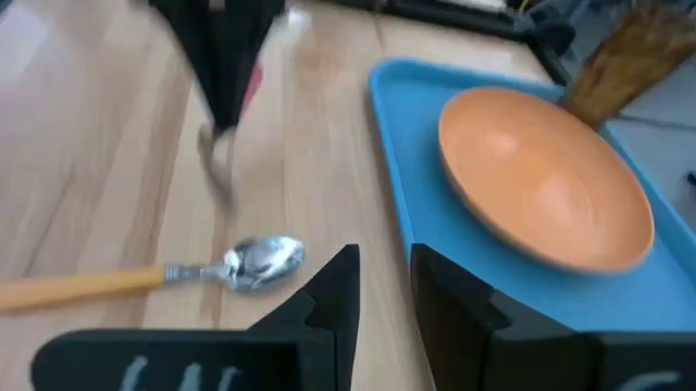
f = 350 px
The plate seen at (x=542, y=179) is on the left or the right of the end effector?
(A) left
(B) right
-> (B)
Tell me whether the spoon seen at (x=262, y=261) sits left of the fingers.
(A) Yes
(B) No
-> (A)
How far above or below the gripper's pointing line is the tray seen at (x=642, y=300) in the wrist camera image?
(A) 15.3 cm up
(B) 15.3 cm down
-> (B)
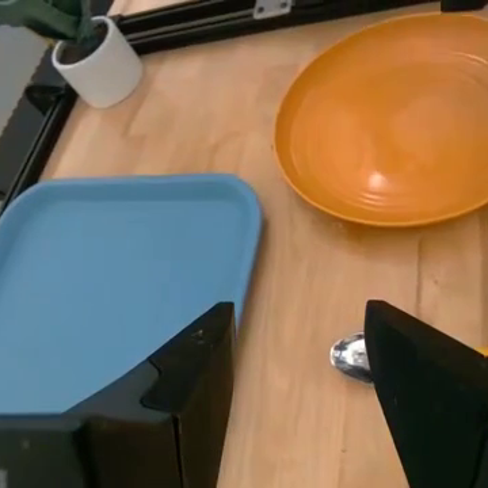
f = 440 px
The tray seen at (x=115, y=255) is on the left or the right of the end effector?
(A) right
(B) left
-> (B)
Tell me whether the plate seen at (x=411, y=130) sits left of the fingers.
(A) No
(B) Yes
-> (A)
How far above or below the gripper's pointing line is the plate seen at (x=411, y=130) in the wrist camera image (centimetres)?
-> 1.8 cm up
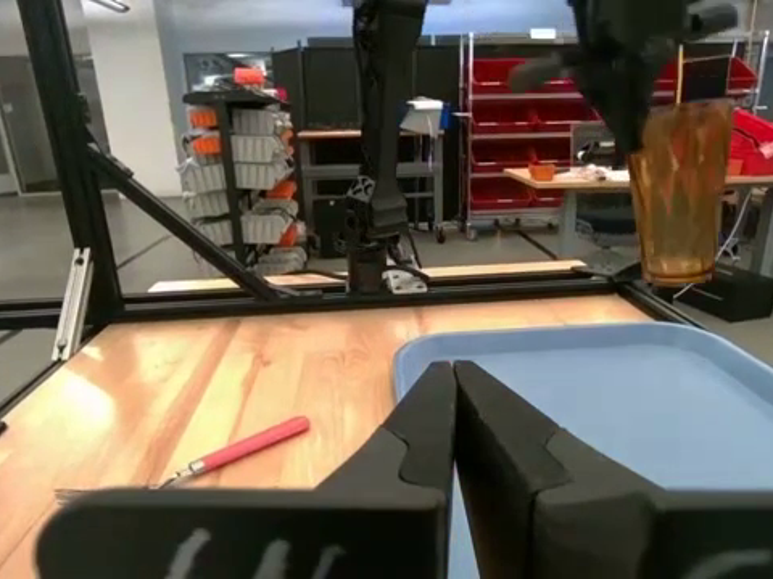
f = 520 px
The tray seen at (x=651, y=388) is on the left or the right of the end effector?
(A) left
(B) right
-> (B)
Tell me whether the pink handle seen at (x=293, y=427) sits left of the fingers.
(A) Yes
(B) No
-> (A)
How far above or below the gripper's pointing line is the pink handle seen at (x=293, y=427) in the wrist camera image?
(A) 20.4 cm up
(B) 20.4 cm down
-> (B)
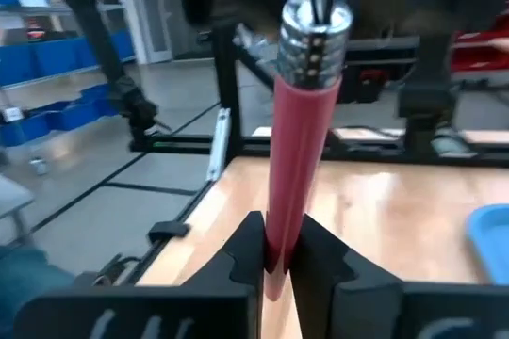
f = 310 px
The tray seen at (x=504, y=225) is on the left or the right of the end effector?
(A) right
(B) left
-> (A)
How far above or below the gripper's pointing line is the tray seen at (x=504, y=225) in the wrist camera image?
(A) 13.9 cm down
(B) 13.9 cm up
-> (A)
